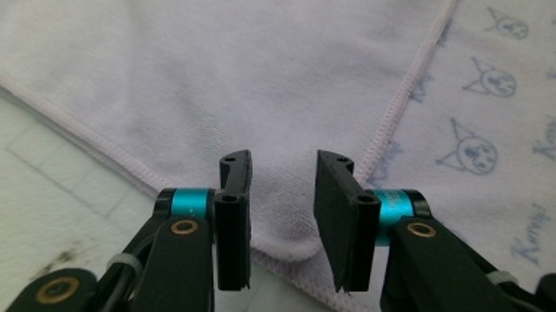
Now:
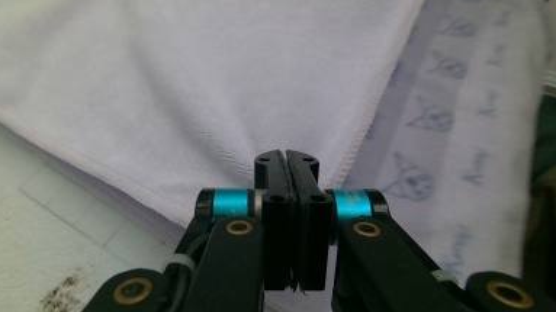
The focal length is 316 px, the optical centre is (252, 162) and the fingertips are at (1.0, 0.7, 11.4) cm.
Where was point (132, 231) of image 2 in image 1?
[140, 201]
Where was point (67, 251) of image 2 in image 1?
[63, 222]
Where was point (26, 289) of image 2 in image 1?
[14, 264]
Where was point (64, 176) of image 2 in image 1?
[60, 135]
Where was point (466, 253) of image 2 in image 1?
[544, 237]
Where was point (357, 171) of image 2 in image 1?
[408, 139]
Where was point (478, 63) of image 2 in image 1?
[542, 22]
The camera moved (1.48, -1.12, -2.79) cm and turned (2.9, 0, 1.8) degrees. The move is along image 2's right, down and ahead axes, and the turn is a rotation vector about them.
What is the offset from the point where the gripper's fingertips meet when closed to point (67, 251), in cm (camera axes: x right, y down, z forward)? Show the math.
In image 1: (63, 222)
Lens distortion: small
Corrected for the turn = (63, 222) rotated by (-2.9, 0, -1.8) degrees = (63, 245)
Disparity in y = 245 - 251 = -6 px, too small to triangulate
Depth ≈ 16.2 cm
Right of the camera = (x - centre x) * depth / focal length = (67 - 252) * 16.2 / 316 = -9.5 cm
Down from the camera = (y - centre y) * depth / focal length = (251 - 162) * 16.2 / 316 = 4.6 cm
Offset = (right, down, depth) - fingertips = (-9.5, 4.6, 16.2) - (1.0, 0.7, 11.4) = (-10.5, 3.9, 4.8) cm
Between the fingers? no
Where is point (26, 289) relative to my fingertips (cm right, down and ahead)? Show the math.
In image 1: (14, 264)
Lens distortion: small
Corrected for the turn = (14, 264) rotated by (-2.9, 0, -1.8) degrees = (13, 290)
Disparity in x = 13 - 26 = -13 px
Pixels from centre = 13 - 252 = -239 px
Depth = (focal length * move right - pixels from centre * move ahead) / disparity = (316 * 1.48 - (-239) * (-2.79)) / (-13) = (467.68 - 666.81) / (-13) = -199.13 / (-13) = 15.3 cm
Right of the camera ≈ -11.1 cm
Down from the camera ≈ 6.2 cm
Offset = (right, down, depth) - fingertips = (-11.1, 6.2, 15.3) - (1.0, 0.7, 11.4) = (-12.1, 5.5, 3.9) cm
Between the fingers? no
